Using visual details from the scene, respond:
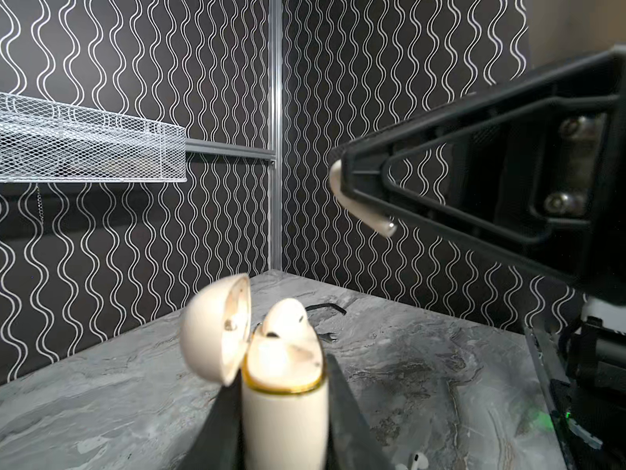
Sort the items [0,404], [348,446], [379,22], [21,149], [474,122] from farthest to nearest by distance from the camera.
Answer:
1. [379,22]
2. [0,404]
3. [21,149]
4. [474,122]
5. [348,446]

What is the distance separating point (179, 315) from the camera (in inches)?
24.92

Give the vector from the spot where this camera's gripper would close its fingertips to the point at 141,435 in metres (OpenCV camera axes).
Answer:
(-0.217, 0.200, 0.239)

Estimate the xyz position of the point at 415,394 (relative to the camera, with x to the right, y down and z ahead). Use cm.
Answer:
(16.1, 23.7, 45.0)

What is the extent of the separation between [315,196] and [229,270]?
0.379 metres

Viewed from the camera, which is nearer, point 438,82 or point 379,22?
point 438,82

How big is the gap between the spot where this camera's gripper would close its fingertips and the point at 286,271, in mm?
958

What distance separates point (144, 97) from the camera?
56.8 cm

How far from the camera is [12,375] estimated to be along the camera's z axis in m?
0.427

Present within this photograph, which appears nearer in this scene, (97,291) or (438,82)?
(97,291)

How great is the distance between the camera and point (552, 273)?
0.309 ft

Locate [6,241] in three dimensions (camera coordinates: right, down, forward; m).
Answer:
(-0.523, 0.012, 0.400)

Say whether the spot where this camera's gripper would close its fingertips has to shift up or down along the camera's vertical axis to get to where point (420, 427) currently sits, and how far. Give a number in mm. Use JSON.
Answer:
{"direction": "down", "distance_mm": 202}

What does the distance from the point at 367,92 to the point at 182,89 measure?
1.699ft

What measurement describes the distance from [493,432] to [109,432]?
515 millimetres

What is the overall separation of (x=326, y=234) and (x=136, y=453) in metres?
0.708

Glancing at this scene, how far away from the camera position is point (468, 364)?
532mm

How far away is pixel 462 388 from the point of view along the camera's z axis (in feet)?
1.537

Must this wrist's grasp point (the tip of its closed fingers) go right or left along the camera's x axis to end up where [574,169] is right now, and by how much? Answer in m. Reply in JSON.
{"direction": "right", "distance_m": 0.089}

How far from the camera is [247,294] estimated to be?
0.312 ft

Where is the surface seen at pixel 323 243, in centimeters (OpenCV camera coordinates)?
(3.3, 2.5, 93.7)

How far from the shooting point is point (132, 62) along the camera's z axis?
0.536 meters

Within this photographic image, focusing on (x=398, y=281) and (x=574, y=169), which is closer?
(x=574, y=169)

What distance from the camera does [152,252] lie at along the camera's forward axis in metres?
0.627

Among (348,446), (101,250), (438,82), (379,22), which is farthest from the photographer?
(379,22)

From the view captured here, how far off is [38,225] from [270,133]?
711 millimetres

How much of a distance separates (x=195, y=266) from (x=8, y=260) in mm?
382
